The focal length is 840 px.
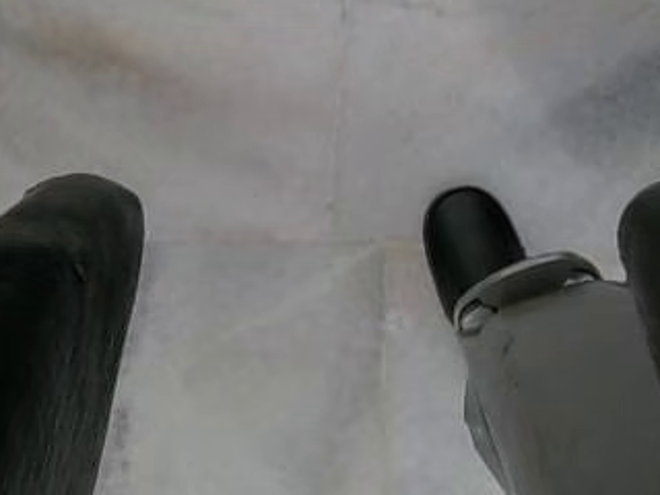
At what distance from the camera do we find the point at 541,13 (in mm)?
625

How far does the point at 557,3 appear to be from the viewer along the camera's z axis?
24.56 inches

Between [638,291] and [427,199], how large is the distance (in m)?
0.546

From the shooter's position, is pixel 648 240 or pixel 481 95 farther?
pixel 481 95

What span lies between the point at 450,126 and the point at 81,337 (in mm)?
580

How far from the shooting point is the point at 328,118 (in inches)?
25.22

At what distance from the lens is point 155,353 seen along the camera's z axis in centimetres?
66.7

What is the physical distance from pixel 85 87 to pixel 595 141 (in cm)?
39.5

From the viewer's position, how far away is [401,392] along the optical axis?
662 mm

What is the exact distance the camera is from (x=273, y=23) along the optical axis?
635 mm

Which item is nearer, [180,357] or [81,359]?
[81,359]

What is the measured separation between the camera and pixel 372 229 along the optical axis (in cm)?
64.8

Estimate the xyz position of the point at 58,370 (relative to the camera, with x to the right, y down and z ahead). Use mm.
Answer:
(-23, 10, 71)

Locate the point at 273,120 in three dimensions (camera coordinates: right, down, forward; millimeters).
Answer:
(-43, -97, 643)

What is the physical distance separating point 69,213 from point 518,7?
23.39 inches

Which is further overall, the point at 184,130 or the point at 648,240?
the point at 184,130

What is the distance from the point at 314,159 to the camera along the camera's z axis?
0.644 m

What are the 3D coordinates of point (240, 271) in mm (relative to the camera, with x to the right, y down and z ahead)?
(-69, 18, 656)

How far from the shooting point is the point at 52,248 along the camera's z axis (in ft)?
0.254

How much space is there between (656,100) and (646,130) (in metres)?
0.025

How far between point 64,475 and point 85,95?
61.4 cm
